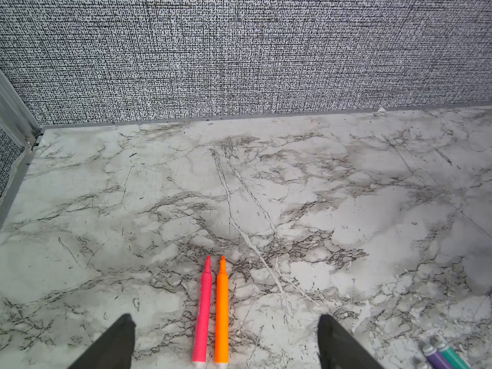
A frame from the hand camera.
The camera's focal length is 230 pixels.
I can touch the frosted cap at (x=428, y=350) with my fingertips by moving 24.9 cm right, 19.2 cm down and 10.3 cm forward.
In the wrist camera view, aligning the jaws with the pink pen at (x=199, y=359) takes a move of 2.7 cm left and 18.0 cm down.
Measured from the fingertips, the orange pen at (x=221, y=280) is 21.3 cm away.
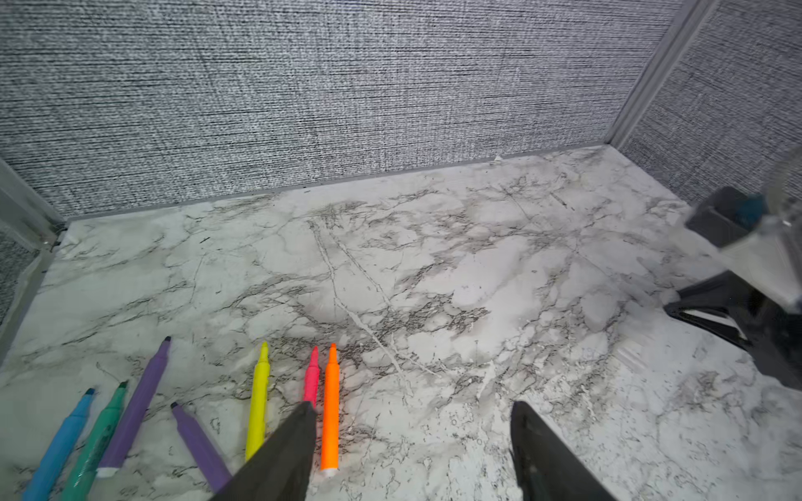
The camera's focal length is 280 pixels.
I can touch the orange pen at (x=330, y=451) with my fingertips by moving 7.7 cm left, 18.9 cm down and 9.7 cm forward.
In the wrist camera view, aligning the jaws with the purple pen at (x=123, y=437) takes a move of 26.6 cm left and 17.0 cm down.
Measured from the fingertips, the yellow pen at (x=260, y=385) is 26.3 cm away.
